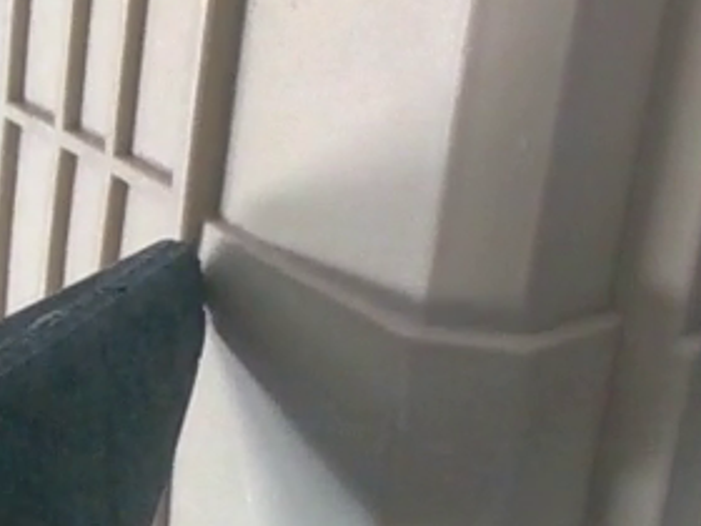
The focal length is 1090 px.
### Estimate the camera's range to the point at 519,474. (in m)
0.130 meters

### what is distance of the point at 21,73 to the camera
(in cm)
19.2 centimeters

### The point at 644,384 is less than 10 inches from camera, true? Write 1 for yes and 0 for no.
1

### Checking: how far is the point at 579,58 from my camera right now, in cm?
11.4 centimeters

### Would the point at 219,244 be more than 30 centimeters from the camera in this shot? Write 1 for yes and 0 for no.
0

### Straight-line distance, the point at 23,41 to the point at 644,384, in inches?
4.7 inches

